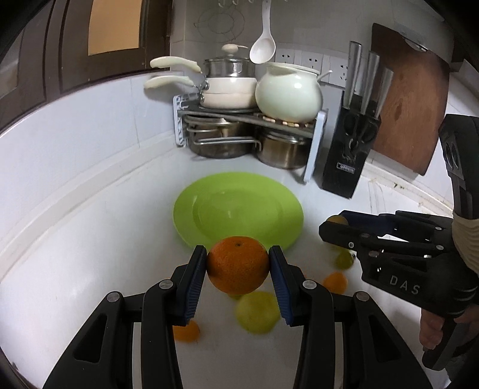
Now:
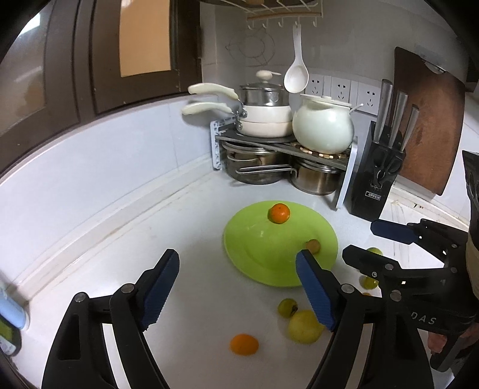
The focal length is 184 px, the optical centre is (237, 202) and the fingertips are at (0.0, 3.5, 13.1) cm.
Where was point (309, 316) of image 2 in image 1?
[260, 300]
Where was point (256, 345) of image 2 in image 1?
[196, 330]
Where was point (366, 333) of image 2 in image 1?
[339, 333]
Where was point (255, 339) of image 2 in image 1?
[196, 323]
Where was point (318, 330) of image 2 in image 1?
[272, 319]
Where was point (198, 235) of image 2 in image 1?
[153, 209]
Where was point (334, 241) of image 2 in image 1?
[299, 212]
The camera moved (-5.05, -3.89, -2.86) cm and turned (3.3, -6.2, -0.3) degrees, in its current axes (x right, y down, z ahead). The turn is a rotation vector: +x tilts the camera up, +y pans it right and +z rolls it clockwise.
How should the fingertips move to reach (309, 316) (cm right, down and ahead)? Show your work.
Same point in image 1: (260, 300)
Lens distortion: too large to triangulate
Depth: about 18.7 cm
Right of the camera: about 9.1 cm
Down from the camera: about 14.3 cm
Offset = (right, down, depth) - fingertips = (9.1, 14.3, 18.7) - (0.0, 3.5, 13.1) = (9.1, 10.8, 5.6) cm
If I closed now, would that point be between the fingertips? no
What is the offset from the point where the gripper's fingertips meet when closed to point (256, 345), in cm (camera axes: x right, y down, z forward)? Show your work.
Same point in image 1: (196, 330)
Lens distortion: too large to triangulate
Depth: about 17.9 cm
Right of the camera: about 2.3 cm
Down from the camera: about 17.9 cm
Offset = (right, down, depth) - fingertips = (2.3, 17.9, 17.9) - (0.0, 3.5, 13.1) = (2.3, 14.4, 4.8) cm
If I closed now, would that point be between the fingertips? no
